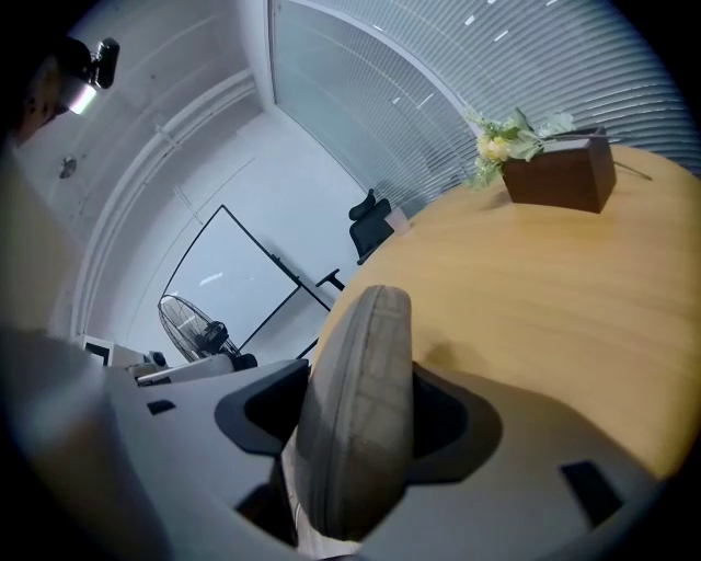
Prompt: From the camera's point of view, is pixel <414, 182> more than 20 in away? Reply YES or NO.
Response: YES.

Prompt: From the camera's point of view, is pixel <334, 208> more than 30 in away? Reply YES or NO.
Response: YES.

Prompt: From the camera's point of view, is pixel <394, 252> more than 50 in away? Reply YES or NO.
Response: NO.

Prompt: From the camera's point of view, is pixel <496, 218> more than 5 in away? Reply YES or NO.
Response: YES.

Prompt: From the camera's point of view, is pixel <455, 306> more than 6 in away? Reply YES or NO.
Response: YES.

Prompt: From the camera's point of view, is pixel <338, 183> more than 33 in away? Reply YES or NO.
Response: YES.

